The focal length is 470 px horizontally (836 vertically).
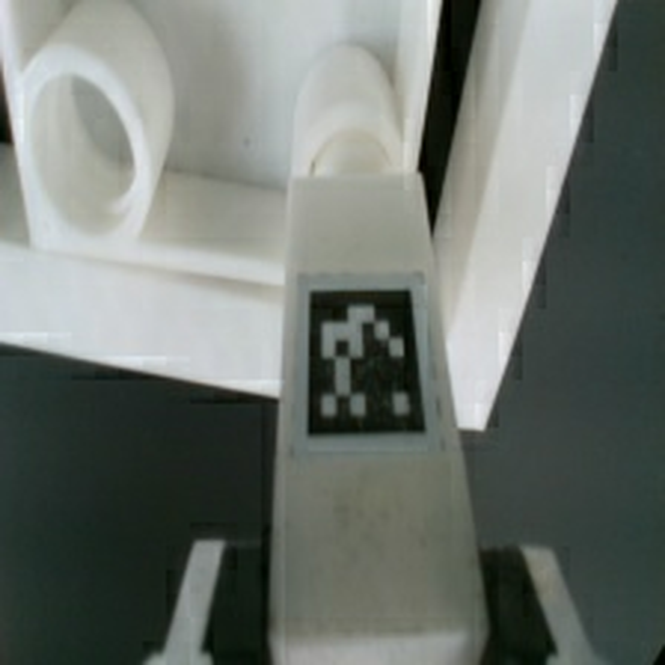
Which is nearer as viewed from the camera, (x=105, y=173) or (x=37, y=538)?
(x=105, y=173)

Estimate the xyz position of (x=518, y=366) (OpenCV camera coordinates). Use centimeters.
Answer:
(7.2, 0.9, 18.6)

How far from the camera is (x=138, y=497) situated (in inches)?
7.93

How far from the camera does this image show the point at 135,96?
0.391 ft

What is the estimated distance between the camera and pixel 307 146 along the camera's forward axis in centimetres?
12.7

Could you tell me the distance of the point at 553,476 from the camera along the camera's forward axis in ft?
0.68

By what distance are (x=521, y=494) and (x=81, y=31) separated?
0.634 ft

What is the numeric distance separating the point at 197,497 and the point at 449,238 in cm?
12.5

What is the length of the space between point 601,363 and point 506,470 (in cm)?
4.5

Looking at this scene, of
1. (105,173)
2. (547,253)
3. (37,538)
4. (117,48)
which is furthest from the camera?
(37,538)

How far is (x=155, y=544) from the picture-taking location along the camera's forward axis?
212 mm

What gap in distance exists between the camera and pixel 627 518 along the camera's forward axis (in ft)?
0.72

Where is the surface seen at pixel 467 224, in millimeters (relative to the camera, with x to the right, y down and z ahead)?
(38, -17, 136)

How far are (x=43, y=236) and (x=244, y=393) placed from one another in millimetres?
78

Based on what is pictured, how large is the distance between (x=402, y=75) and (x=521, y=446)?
114mm

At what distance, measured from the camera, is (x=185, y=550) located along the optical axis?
214 mm

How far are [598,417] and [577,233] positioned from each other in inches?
2.21

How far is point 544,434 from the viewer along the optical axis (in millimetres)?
200

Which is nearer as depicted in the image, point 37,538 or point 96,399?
point 96,399

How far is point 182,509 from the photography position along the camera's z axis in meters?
0.20

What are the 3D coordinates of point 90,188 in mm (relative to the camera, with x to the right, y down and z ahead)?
(-71, -23, 136)

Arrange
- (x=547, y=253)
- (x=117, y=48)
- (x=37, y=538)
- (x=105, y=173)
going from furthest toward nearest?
1. (x=37, y=538)
2. (x=547, y=253)
3. (x=105, y=173)
4. (x=117, y=48)

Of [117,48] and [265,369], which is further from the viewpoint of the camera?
[265,369]
